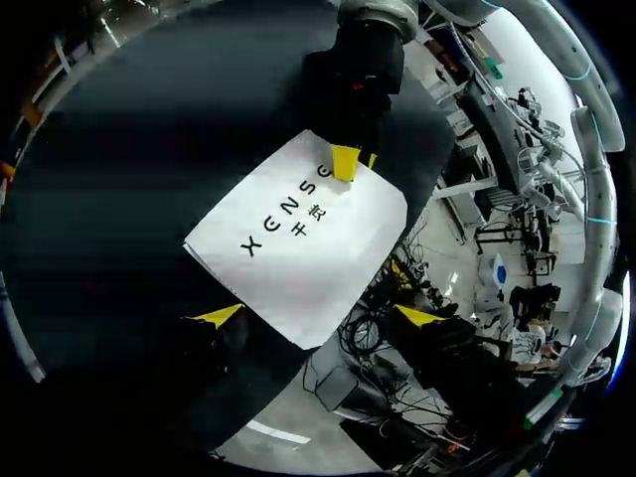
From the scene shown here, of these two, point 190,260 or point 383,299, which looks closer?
point 190,260

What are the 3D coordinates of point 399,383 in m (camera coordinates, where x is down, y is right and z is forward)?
(0.802, 0.429, 0.856)

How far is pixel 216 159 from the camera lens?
0.744ft

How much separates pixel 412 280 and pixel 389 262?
0.268 m

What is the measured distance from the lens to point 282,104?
0.874ft

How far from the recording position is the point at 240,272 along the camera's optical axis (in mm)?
174

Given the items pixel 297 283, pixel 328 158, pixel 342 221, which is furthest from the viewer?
pixel 328 158

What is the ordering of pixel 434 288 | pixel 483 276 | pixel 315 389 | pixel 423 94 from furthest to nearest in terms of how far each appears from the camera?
pixel 483 276 > pixel 434 288 > pixel 315 389 > pixel 423 94

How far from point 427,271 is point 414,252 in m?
0.225

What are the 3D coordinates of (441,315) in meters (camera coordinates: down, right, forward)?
(0.411, 0.610, 0.868)

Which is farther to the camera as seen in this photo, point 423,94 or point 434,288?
point 434,288

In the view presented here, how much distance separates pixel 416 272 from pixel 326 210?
136.0 cm

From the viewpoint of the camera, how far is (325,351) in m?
0.948

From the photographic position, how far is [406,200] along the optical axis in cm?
35.0

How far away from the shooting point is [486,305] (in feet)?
5.775

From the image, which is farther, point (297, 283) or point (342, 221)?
point (342, 221)

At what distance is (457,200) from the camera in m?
1.454

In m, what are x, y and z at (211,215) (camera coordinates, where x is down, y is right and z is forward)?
(-0.018, -0.108, 0.189)

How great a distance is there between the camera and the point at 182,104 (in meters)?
0.206

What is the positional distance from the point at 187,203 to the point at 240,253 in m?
0.106

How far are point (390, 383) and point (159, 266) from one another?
47.00 inches

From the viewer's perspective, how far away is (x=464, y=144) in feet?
5.676

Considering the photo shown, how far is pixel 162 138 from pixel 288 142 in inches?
6.79
